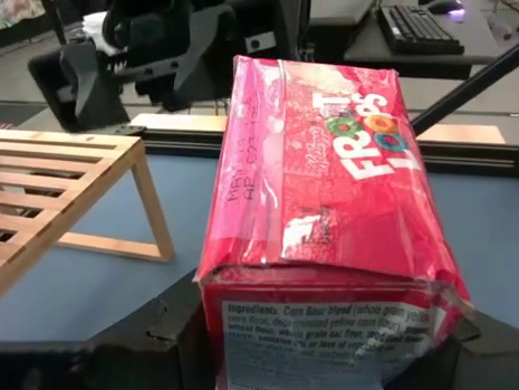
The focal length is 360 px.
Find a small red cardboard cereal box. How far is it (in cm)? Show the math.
Pixel: (335, 294)
Endpoints: (208, 229), (441, 229)
Apparent size = 441 - 208 = 233 px
Physical size ≈ 3.9 cm
Distance from the camera = focal length × physical size / apparent size = 360 × 3.9 / 233 = 6.0 cm
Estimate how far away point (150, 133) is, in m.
0.73
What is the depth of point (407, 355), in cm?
7.1
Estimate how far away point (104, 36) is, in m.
0.25
